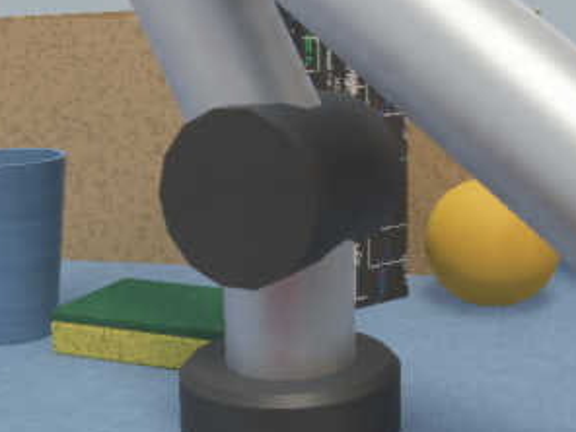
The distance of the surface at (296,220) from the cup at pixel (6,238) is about 23.6 centimetres.
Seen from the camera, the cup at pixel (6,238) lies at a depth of 58.2 centimetres.
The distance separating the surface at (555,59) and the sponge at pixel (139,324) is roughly 29.9 centimetres.
